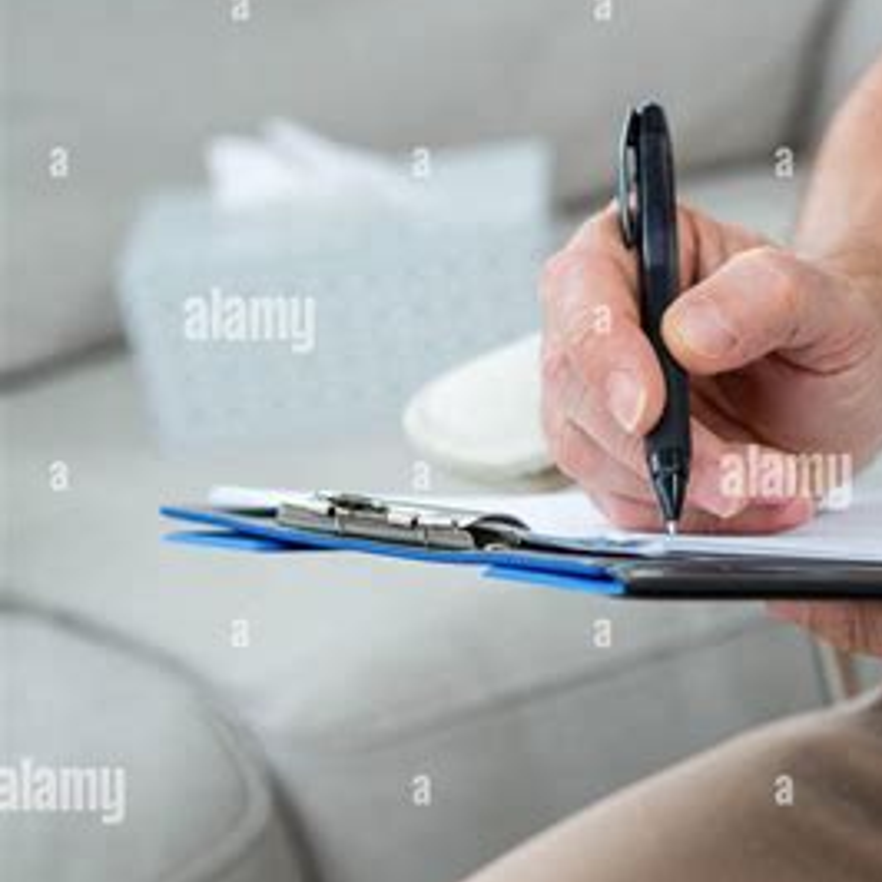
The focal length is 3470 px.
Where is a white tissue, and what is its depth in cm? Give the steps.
Location: (300, 170)
Endpoints: (207, 164), (416, 187)
Apparent span = √((416 − 207)² + (187 − 164)²) = 210 px
Real span ≈ 11.5 cm
Depth = focal length × real span ÷ apparent span = 3470 × 11.5 ÷ 210 = 190.0 cm
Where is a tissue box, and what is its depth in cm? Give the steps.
Location: (329, 296)
Endpoints: (137, 359), (548, 227)
Apparent span = √((548 − 137)² + (359 − 227)²) = 432 px
Real span ≈ 22.8 cm
Depth = focal length × real span ÷ apparent span = 3470 × 22.8 ÷ 432 = 183.1 cm
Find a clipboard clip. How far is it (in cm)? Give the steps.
Location: (402, 522)
Endpoints: (280, 508), (525, 535)
Apparent span = √((525 − 280)² + (535 − 508)²) = 246 px
Real span ≈ 7.2 cm
Depth = focal length × real span ÷ apparent span = 3470 × 7.2 ÷ 246 = 101.6 cm
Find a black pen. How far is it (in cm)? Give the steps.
Location: (658, 290)
Endpoints: (641, 107), (674, 532)
Apparent span = √((674 − 641)² + (532 − 107)²) = 426 px
Real span ≈ 13.5 cm
Depth = focal length × real span ÷ apparent span = 3470 × 13.5 ÷ 426 = 110.0 cm
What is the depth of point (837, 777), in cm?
122.0
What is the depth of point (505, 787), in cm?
158.5
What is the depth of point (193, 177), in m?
1.977
